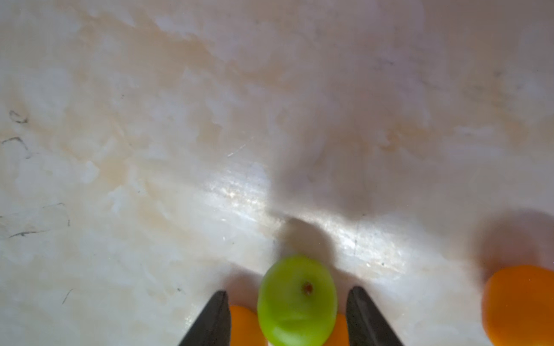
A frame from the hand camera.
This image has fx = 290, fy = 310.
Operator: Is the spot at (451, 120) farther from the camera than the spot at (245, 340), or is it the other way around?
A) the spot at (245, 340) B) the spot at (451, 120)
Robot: A)
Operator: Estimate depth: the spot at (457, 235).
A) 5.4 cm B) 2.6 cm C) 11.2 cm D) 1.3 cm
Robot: C)
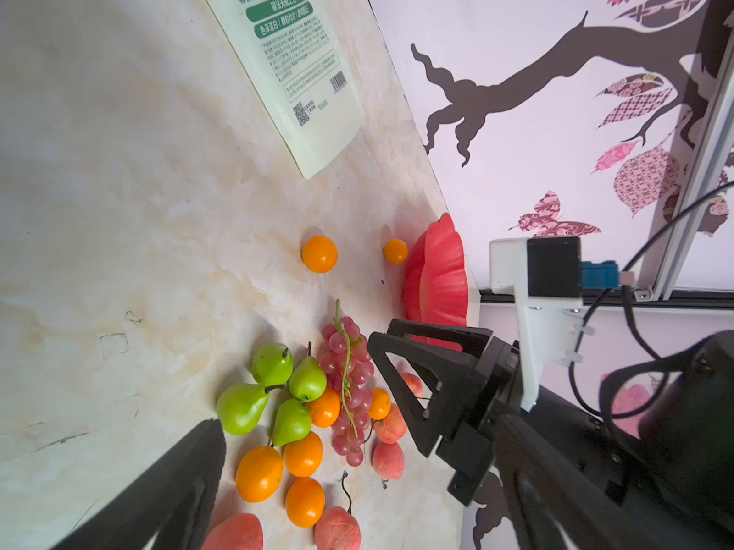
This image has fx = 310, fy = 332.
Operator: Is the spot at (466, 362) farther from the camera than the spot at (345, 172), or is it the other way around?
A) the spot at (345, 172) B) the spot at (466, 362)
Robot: A)
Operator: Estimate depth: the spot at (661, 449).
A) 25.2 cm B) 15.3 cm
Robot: B)
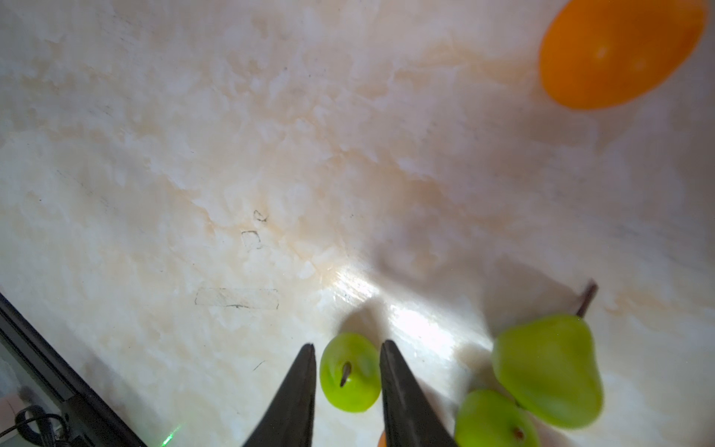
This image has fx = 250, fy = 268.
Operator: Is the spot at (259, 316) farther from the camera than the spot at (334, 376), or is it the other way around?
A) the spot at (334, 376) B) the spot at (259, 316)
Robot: B)
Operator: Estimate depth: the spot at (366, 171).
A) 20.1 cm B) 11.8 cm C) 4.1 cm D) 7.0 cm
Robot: B)
